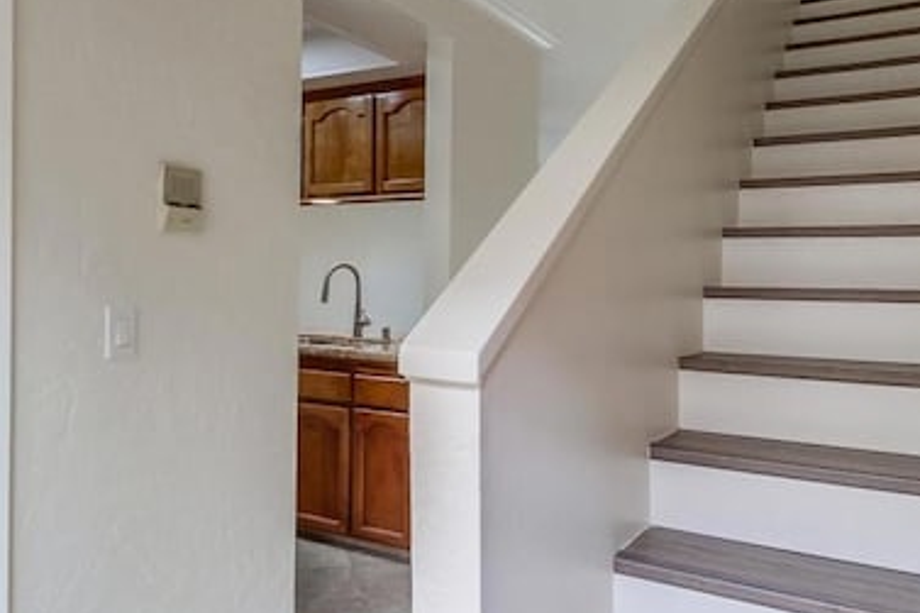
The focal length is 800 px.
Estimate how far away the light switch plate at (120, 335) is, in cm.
190.6
